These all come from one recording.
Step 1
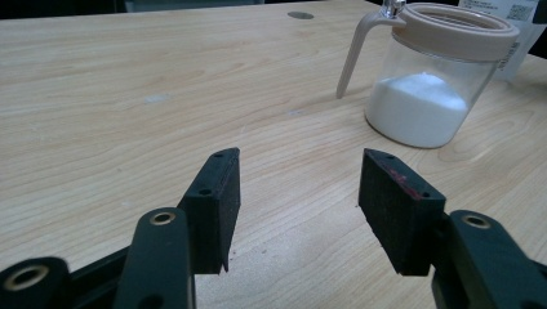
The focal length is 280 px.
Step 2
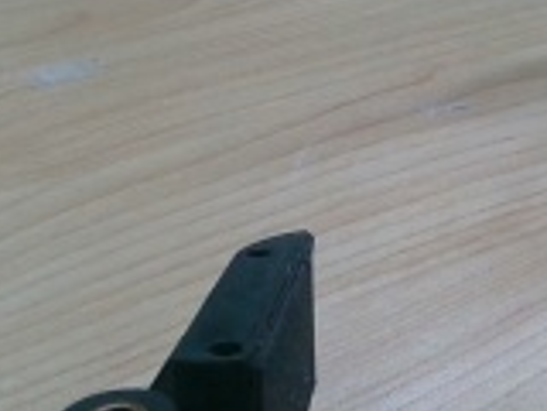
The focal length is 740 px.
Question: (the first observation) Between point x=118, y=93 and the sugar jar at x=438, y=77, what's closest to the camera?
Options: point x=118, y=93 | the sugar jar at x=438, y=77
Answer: the sugar jar at x=438, y=77

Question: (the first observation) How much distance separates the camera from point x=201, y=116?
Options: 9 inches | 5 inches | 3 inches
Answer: 9 inches

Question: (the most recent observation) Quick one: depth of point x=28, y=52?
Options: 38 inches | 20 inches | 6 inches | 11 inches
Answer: 11 inches

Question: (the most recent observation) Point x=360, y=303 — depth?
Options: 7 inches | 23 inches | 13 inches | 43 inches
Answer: 7 inches

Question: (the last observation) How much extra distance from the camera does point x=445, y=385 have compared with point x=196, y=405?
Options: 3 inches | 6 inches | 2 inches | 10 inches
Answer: 3 inches

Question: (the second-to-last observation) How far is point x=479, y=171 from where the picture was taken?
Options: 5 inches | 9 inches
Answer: 9 inches

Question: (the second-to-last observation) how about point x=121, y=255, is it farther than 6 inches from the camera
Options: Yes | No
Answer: No

